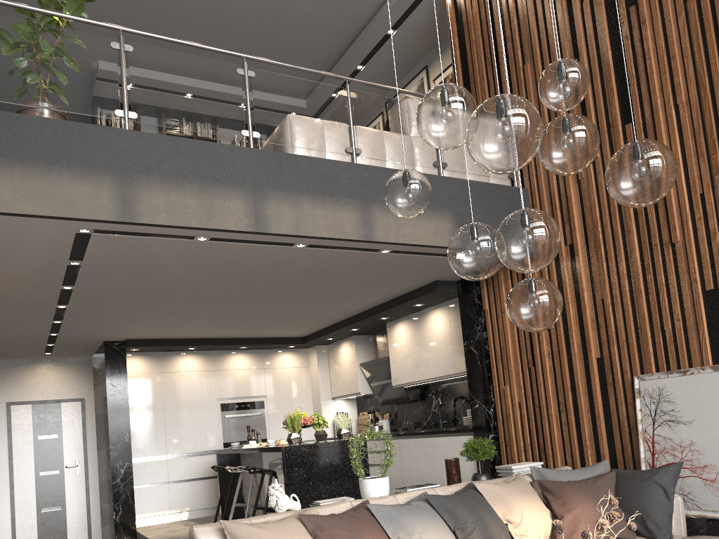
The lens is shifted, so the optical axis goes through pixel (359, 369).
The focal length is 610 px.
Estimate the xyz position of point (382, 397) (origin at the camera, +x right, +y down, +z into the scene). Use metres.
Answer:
(0.31, 0.39, 8.45)

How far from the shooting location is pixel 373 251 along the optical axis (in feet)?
16.2

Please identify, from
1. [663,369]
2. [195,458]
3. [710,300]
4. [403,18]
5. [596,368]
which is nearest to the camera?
[710,300]

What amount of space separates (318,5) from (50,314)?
442cm

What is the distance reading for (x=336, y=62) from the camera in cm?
791

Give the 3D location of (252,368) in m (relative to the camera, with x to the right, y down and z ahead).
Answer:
(-1.57, -0.01, 9.02)

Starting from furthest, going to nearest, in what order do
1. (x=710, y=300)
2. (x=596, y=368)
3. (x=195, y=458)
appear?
(x=195, y=458) → (x=596, y=368) → (x=710, y=300)

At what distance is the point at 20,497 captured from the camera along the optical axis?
27.2 ft

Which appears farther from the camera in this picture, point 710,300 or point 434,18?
point 434,18

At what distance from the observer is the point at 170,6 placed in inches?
261

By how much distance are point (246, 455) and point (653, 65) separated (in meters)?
5.75

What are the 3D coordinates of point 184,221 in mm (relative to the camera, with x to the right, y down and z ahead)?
(-1123, -950, 3941)

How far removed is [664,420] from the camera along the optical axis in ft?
14.4

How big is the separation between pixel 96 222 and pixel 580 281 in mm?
3638

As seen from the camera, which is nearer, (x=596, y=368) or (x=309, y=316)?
(x=596, y=368)

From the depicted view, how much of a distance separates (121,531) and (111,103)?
212 inches

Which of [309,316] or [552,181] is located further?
[309,316]

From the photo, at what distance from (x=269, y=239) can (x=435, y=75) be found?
4.34 m

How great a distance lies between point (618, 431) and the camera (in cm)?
479

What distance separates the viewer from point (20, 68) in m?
3.66

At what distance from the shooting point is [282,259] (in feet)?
16.0

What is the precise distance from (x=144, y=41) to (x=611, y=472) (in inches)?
270

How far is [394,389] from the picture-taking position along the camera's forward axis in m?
8.11
